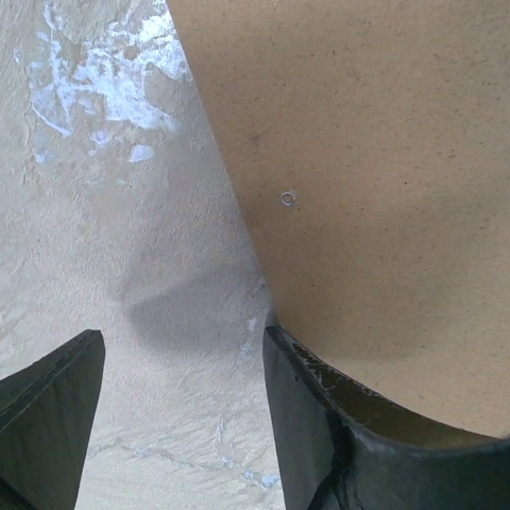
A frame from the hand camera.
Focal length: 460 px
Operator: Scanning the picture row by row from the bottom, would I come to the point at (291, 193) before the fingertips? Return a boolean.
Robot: False
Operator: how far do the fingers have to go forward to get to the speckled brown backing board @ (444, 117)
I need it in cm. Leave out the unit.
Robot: 1.4
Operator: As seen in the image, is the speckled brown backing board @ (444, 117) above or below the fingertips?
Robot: Above
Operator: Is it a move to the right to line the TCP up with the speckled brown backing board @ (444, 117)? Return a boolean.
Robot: True
